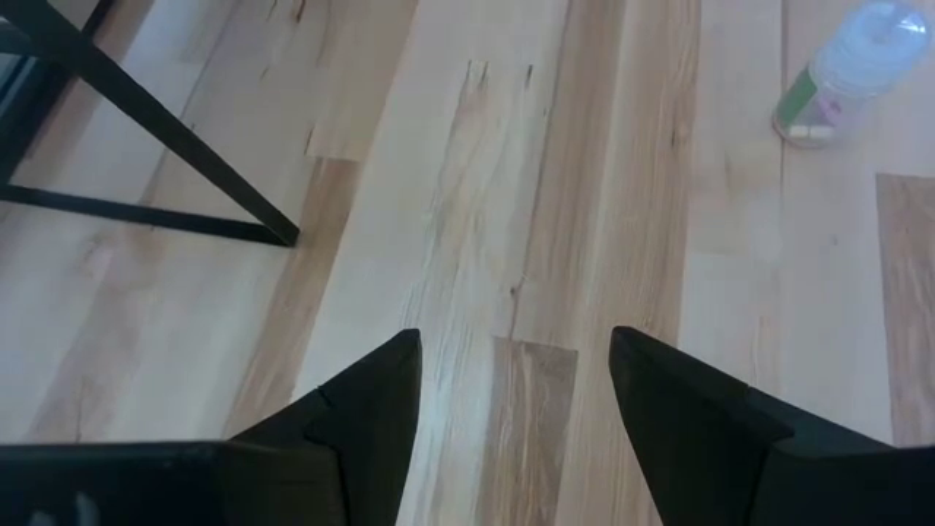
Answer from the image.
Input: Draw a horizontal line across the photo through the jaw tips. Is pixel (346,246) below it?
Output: no
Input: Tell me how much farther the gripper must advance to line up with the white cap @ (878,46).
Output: 4.6 inches
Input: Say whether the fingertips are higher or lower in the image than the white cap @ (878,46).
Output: lower
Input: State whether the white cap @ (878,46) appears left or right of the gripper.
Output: right
